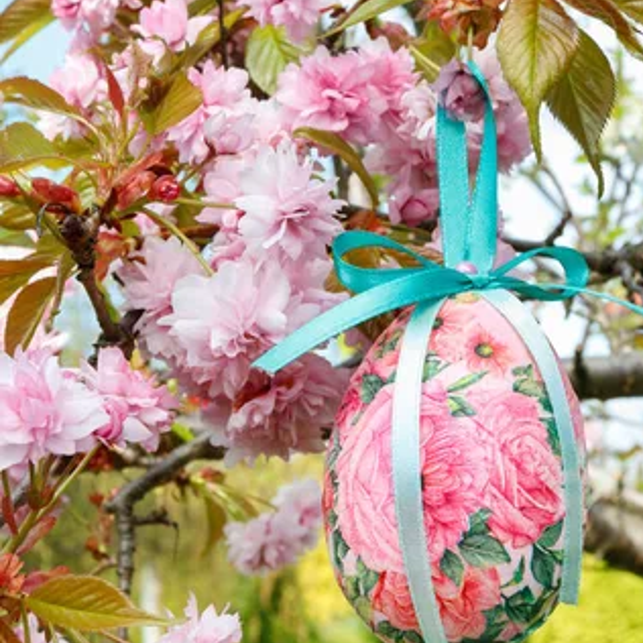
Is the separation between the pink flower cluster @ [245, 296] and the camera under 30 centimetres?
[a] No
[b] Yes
a
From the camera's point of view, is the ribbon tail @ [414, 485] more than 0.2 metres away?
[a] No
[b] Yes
b
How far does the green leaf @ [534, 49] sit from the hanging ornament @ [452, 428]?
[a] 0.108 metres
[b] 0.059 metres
a
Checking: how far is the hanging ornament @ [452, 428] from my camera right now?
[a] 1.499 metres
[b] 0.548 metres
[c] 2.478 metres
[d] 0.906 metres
b
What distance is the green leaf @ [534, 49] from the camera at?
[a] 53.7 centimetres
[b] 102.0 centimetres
a
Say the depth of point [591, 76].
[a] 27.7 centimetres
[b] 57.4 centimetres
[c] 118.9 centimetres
b
